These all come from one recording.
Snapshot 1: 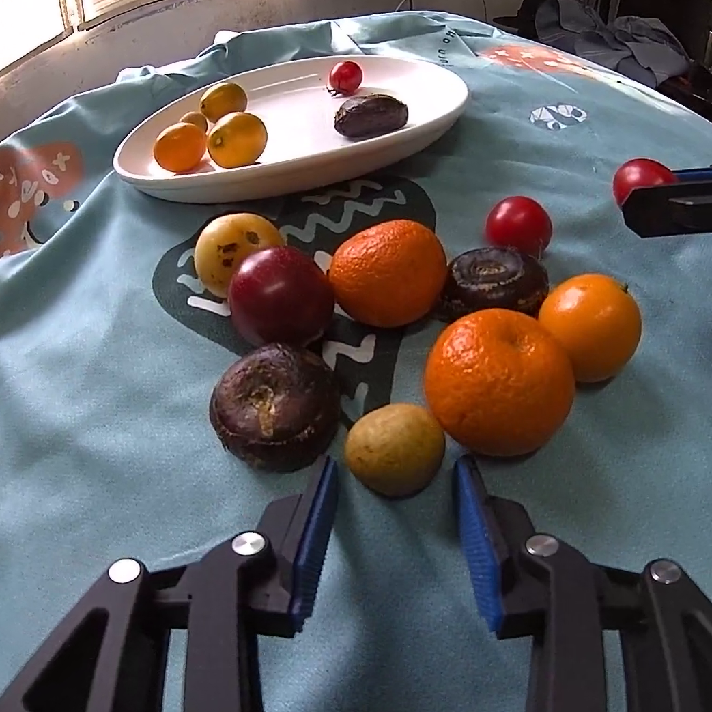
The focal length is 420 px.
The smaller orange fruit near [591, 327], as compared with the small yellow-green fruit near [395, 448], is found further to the right in the image.
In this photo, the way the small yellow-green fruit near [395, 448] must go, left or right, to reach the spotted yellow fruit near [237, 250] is left.
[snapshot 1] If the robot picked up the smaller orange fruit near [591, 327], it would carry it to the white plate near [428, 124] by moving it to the left in the frame.
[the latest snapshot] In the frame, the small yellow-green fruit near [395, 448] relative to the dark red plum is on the right.
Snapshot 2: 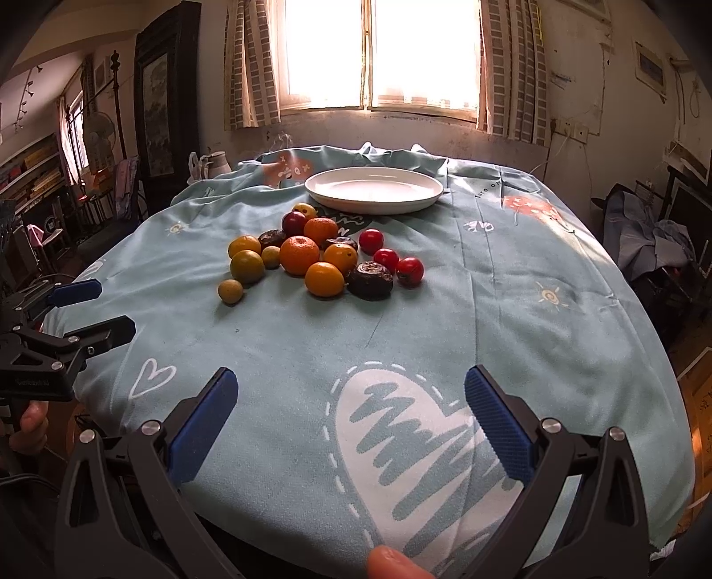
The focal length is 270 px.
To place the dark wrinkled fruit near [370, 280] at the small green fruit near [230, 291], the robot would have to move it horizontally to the left in the image.
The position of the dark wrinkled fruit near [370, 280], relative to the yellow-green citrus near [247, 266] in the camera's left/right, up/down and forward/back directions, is 13.2 cm to the right, 1.7 cm down and 1.6 cm back.
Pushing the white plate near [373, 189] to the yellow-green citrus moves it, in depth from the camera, closer
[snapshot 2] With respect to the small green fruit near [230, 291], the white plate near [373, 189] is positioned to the right in the frame.
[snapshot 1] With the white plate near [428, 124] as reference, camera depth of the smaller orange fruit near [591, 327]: closer.
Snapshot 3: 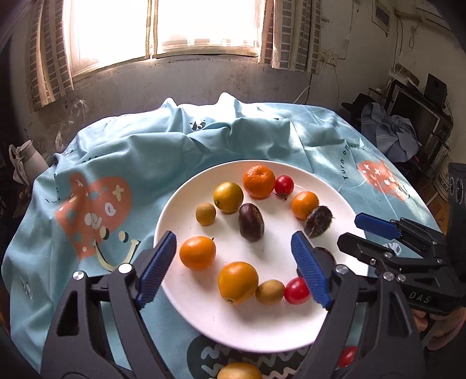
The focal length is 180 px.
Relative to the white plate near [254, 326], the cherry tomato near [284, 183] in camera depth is farther.
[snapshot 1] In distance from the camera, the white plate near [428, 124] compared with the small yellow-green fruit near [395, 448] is farther.
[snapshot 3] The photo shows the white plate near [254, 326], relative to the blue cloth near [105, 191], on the right.
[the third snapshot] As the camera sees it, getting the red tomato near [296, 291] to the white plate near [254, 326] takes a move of 4.0 cm to the left, 3.4 cm down and 1.1 cm back.
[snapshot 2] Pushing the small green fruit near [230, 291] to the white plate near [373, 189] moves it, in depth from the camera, farther
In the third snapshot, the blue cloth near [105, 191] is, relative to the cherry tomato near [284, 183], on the left.
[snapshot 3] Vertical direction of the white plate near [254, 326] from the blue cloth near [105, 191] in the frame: down
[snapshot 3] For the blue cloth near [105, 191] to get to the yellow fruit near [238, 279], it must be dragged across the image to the right.
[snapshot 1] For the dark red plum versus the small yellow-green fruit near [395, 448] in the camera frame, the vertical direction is up.
